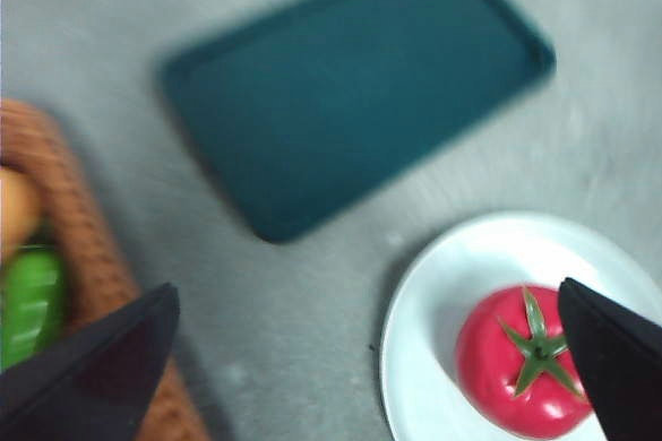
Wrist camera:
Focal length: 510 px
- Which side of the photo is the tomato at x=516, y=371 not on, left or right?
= left
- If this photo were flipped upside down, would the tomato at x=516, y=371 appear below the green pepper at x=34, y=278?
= no
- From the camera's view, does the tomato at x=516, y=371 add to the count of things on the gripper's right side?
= yes
